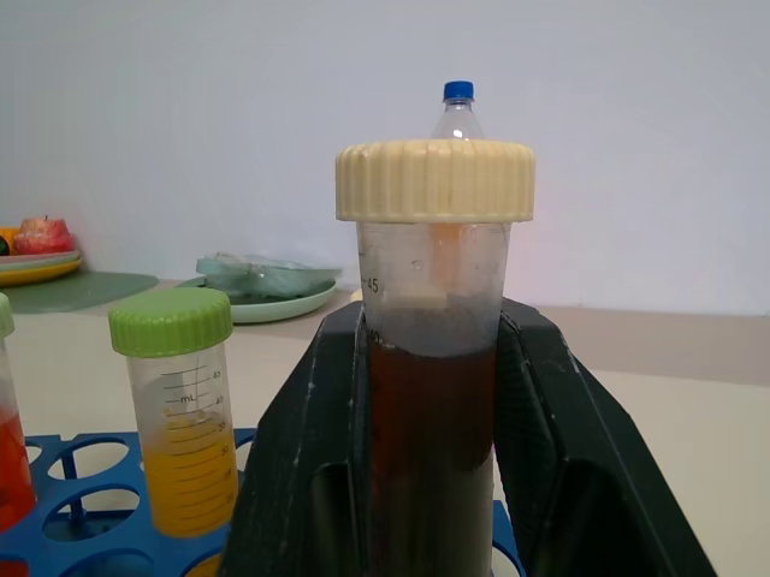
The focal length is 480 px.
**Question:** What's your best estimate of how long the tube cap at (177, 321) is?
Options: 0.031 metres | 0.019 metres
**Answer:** 0.031 metres

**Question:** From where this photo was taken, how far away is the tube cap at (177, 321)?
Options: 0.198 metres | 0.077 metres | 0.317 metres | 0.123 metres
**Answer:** 0.123 metres

